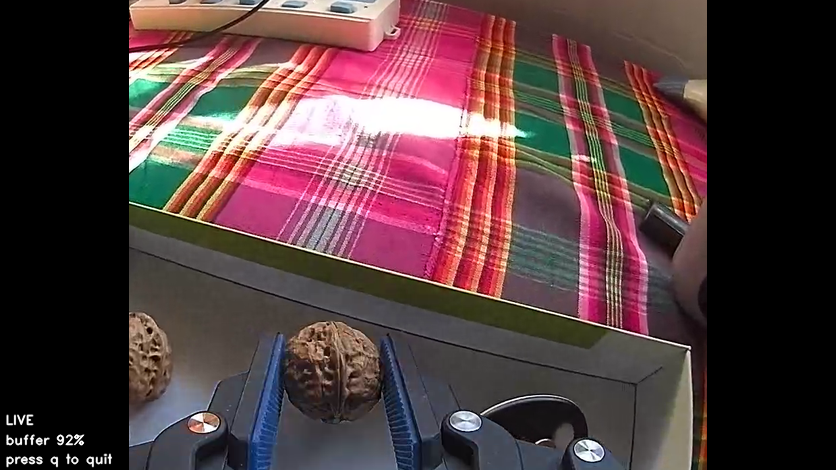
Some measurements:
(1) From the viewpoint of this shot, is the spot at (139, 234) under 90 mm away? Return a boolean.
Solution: false
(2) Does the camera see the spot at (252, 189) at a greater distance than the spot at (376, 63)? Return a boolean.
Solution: false
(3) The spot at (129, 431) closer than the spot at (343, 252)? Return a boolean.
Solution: true
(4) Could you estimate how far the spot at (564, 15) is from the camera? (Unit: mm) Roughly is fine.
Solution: 388
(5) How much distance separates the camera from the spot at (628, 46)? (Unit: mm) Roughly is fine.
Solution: 384
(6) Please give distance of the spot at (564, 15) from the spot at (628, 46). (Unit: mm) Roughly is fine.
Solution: 79
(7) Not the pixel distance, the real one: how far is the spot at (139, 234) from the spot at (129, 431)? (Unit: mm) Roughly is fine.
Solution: 82
